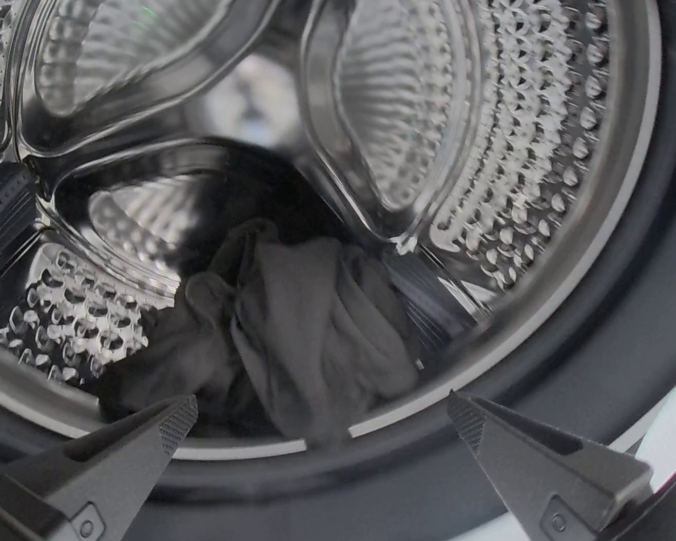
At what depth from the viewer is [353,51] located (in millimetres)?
197

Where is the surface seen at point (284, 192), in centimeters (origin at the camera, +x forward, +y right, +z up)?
(27.3, -5.6, 8.3)

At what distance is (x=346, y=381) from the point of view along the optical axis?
0.464ft

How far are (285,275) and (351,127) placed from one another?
6.79 inches

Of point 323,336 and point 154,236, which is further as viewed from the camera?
point 154,236

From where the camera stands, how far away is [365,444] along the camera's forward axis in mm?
134

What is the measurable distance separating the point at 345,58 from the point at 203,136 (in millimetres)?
144

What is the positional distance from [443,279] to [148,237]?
34.3cm

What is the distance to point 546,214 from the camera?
218mm

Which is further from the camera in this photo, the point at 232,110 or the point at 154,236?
the point at 154,236

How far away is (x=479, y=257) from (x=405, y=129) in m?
0.165

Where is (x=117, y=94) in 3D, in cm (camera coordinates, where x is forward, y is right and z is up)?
(15.7, -18.9, 15.4)

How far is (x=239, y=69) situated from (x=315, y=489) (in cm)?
29.1

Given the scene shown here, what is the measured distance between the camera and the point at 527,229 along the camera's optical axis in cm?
23.7

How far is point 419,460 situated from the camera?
0.406 ft

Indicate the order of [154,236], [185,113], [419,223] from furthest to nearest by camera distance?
[419,223] > [154,236] > [185,113]

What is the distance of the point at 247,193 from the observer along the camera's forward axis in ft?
0.863

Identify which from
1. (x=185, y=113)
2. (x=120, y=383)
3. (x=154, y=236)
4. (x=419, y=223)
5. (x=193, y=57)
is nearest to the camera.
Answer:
(x=120, y=383)

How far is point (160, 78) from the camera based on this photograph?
0.160 meters

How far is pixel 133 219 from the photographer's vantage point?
9.31 inches

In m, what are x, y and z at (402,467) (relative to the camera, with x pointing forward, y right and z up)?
(0.123, 0.036, -0.106)

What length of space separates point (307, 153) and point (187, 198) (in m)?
0.133

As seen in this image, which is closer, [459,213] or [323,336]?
[323,336]
